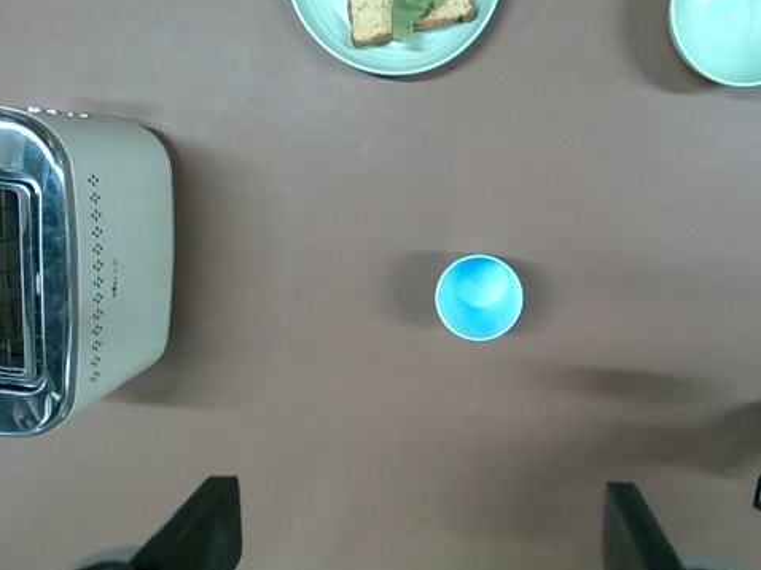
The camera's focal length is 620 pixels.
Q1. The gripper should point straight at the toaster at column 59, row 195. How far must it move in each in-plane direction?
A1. 28.0 cm to the left and 10.0 cm up

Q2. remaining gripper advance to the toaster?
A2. ~28.6 cm

